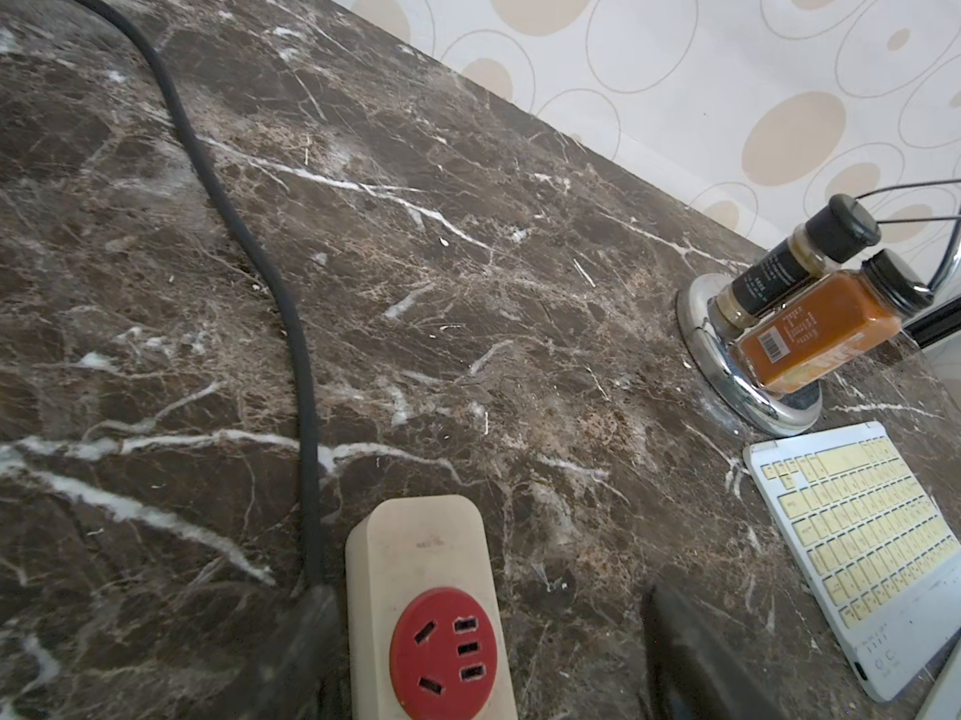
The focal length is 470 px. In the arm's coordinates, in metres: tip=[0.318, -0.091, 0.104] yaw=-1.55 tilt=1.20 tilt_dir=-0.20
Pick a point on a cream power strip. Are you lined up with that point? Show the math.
Cream power strip: pixel (434, 700)
Going straight down, the gripper lands at: (380, 656)
Offset right in the image ≈ 0.018 m
Offset up in the image ≈ -0.010 m
Image right, in the arm's axes = (cos(yaw), sin(yaw)) = (cos(-1.55), sin(-1.55)) = (0.021, -1.000)
Image up, in the arm's axes = (-sin(yaw), cos(yaw)) = (1.000, 0.021)
Move = offset right × image right + offset up × image up = 0.018 × (0.021, -1.000) + (-0.010) × (1.000, 0.021) = (-0.010, -0.018) m
Target = tip + move = (0.318, -0.091) + (-0.010, -0.018) = (0.308, -0.109) m
Length of the move = √((-0.010)² + (-0.018)²) = 0.021 m
Lined up (within 0.02 m)? 0.021 ≥ 0.02, so no
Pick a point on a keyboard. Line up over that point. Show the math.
Keyboard: pixel (897, 581)
Going straight down, the gripper lands at: (380, 656)
Offset right in the image ≈ 0.380 m
Offset up in the image ≈ 0.063 m
Image right, in the arm's axes = (cos(yaw), sin(yaw)) = (cos(-1.55), sin(-1.55)) = (0.021, -1.000)
Image up, in the arm's axes = (-sin(yaw), cos(yaw)) = (1.000, 0.021)
Move = offset right × image right + offset up × image up = 0.380 × (0.021, -1.000) + 0.063 × (1.000, 0.021) = (0.071, -0.379) m
Target = tip + move = (0.318, -0.091) + (0.071, -0.379) = (0.389, -0.470) m
Length of the move = √(0.071² + (-0.379)²) = 0.386 m
Lined up already (within 0.02 m)? 0.386 ≥ 0.02, so no
